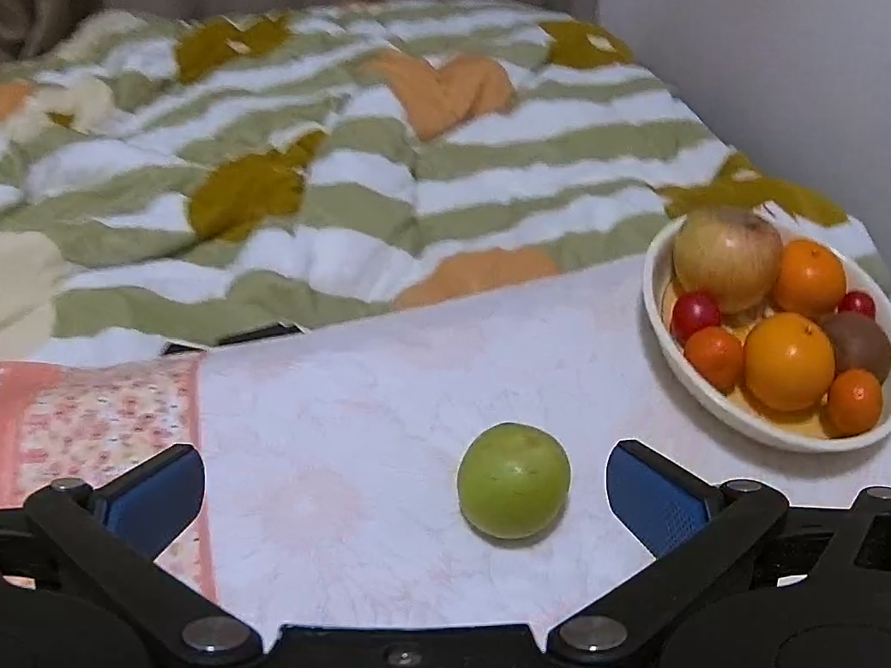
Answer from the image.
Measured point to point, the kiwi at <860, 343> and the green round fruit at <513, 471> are 0.24 meters apart.
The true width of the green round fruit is 0.05 meters.
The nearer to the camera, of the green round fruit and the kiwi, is the green round fruit.
